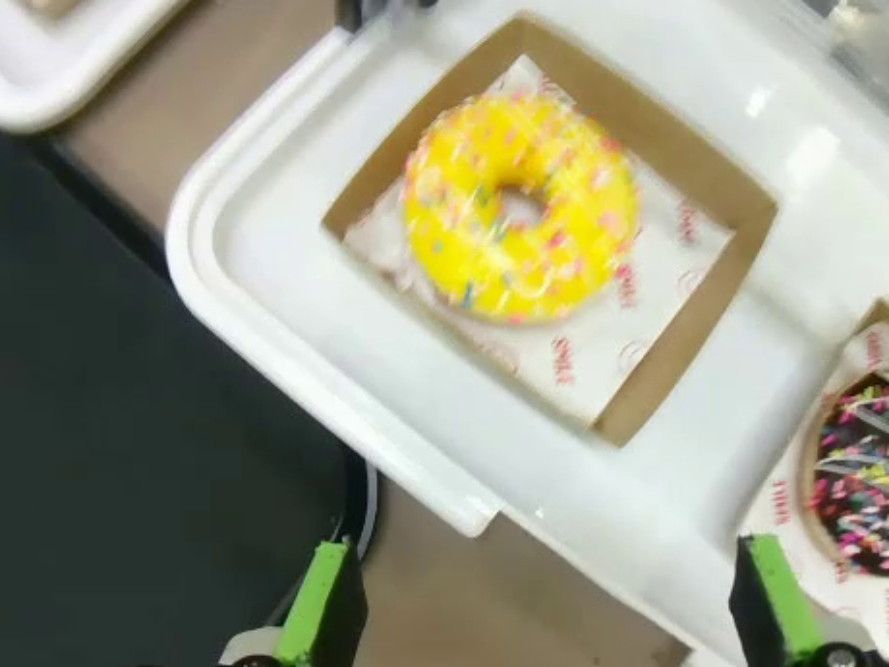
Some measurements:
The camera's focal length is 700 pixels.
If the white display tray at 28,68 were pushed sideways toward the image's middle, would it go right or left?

right

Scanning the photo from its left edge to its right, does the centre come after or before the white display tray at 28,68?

after

